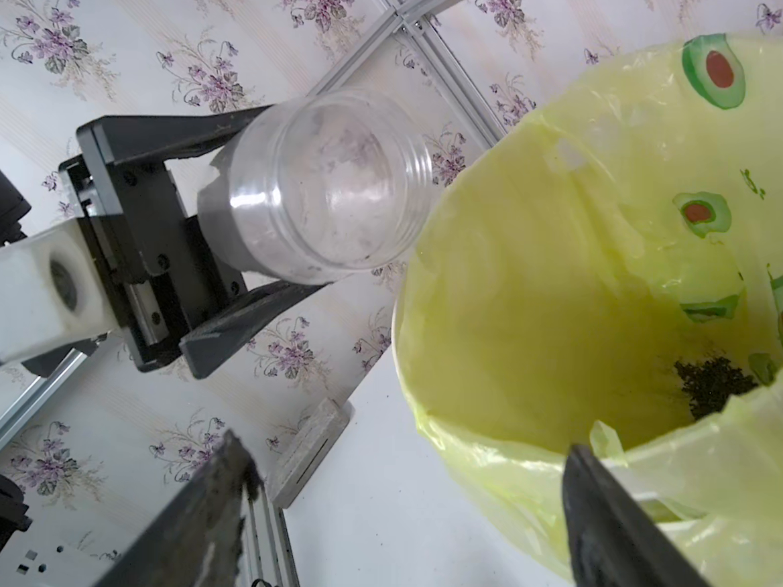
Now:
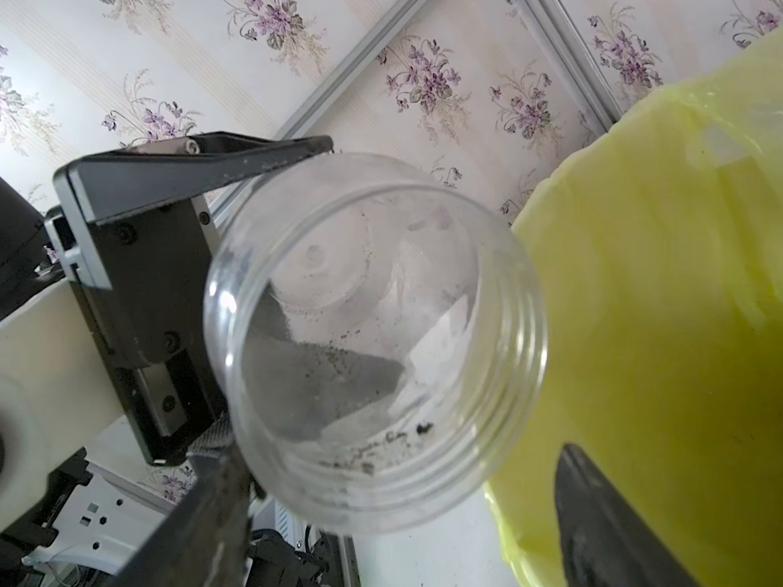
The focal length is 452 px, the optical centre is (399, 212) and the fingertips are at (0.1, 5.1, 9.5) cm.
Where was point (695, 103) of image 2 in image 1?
[544, 122]
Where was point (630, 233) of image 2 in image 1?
[515, 225]
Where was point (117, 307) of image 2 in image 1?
[124, 231]
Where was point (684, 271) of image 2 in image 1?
[560, 255]
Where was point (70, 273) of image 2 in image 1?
[79, 210]
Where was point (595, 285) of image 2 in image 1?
[491, 265]
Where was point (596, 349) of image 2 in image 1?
[496, 316]
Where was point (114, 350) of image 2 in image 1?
[116, 269]
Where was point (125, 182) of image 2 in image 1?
[141, 132]
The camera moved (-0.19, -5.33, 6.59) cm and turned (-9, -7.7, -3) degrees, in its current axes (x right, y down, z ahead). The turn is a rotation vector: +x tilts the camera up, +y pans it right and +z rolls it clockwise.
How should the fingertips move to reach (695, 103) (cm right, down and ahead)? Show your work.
Same point in image 1: (544, 122)
Lens distortion: small
With the camera's turn undone = (544, 122) rotated by (9, 7.7, 3) degrees = (630, 48)
Disparity in x = 630 - 695 = -65 px
Pixels from centre = 630 - 399 = 231 px
Depth = (focal length * move right - pixels from centre * move ahead) / disparity = (452 * (-0.19) - 231 * 6.59) / (-65) = (-85.88 - 1522.29) / (-65) = -1608.17 / (-65) = 24.7 cm
Right of the camera ~ 16.1 cm
Down from the camera ~ -5.6 cm
From the fingertips = (right, down, depth) - fingertips = (16.1, -5.6, 24.7) - (0.1, 5.1, 9.5) = (16.0, -10.7, 15.2) cm
Between the fingers? no
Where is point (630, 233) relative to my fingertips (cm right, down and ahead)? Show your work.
Same point in image 1: (515, 225)
Lens distortion: small
With the camera's turn undone = (515, 225) rotated by (9, 7.7, 3) degrees = (585, 161)
Disparity in y = 161 - 233 = -72 px
Pixels from centre = 161 - 212 = -51 px
Depth = (focal length * move down - pixels from centre * move ahead) / disparity = (452 * (-5.33) - (-51) * 6.59) / (-72) = (-2409.16 - (-336.09)) / (-72) = -2073.07 / (-72) = 28.8 cm
Right of the camera = (x - centre x) * depth / focal length = (630 - 399) * 28.8 / 452 = 14.7 cm
Down from the camera = (y - centre y) * depth / focal length = (233 - 212) * 28.8 / 452 = 1.3 cm
From the fingertips = (right, down, depth) - fingertips = (14.7, 1.3, 28.8) - (0.1, 5.1, 9.5) = (14.6, -3.8, 19.3) cm
Between the fingers? no
